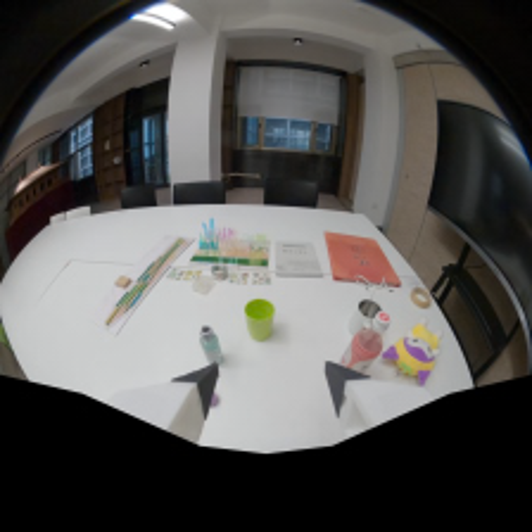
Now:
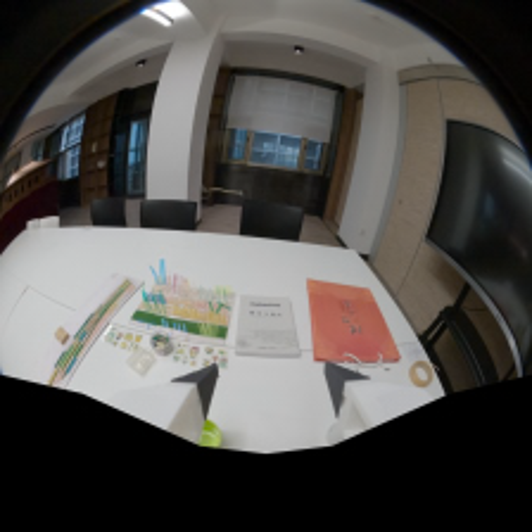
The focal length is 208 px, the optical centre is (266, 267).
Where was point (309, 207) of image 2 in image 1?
[324, 186]
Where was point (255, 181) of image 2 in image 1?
[270, 164]
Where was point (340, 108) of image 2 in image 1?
[345, 91]
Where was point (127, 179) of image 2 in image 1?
[144, 171]
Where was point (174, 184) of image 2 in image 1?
[196, 170]
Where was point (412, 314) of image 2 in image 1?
[422, 278]
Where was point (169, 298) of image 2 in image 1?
[220, 244]
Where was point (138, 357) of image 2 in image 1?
[200, 284]
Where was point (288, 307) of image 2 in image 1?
[311, 248]
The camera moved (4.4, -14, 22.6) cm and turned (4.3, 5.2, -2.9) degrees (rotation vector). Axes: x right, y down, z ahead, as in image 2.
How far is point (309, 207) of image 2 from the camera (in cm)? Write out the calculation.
In image 1: (324, 186)
Lens distortion: too large to triangulate
Depth ~ 474.4 cm
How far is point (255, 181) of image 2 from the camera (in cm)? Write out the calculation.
In image 1: (270, 164)
Lens distortion: too large to triangulate
Depth ~ 438.1 cm
